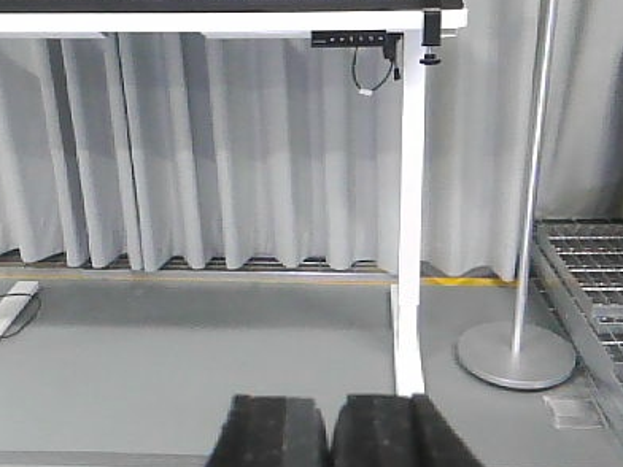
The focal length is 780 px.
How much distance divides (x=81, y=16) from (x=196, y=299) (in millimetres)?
987

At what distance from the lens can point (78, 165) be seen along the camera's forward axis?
2205 mm

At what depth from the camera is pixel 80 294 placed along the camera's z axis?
2.21m

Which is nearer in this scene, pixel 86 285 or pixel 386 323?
pixel 386 323

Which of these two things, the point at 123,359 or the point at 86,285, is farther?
the point at 86,285

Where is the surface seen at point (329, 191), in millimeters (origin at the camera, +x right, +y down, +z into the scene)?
(50, -118, 2202)

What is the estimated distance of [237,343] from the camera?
1.95m

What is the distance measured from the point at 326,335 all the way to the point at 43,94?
0.99 metres

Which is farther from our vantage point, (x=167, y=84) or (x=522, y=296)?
(x=167, y=84)

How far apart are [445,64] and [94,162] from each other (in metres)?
0.99

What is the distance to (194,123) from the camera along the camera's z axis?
2154mm

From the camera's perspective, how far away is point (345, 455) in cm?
10.4

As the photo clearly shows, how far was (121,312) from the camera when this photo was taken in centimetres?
211.2

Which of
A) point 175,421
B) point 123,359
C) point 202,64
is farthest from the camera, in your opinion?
point 202,64

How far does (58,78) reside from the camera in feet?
6.92

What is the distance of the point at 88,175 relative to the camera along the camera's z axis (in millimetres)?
2193

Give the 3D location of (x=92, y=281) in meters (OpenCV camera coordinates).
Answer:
(-0.630, 0.141, 2.284)

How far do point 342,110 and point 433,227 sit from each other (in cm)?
44.3

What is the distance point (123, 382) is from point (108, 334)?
23.2cm

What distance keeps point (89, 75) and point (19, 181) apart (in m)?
0.39

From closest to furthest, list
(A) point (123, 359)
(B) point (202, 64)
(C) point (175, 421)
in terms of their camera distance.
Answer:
1. (C) point (175, 421)
2. (A) point (123, 359)
3. (B) point (202, 64)

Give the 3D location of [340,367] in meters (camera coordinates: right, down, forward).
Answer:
(0.068, 0.317, 1.845)

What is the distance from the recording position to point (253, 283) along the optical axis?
225.6cm
